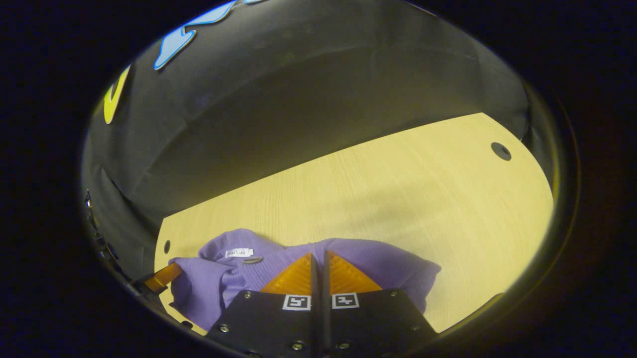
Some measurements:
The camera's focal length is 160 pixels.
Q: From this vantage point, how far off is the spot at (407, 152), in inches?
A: Depth: 9.3 in.
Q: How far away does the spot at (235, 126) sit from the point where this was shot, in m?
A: It's roughly 0.220 m from the lens.
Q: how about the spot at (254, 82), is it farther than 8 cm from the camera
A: yes
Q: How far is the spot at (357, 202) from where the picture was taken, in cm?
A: 20.9 cm or so.
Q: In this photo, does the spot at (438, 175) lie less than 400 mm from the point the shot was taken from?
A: yes
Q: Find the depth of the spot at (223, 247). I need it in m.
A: It's 0.190 m away.
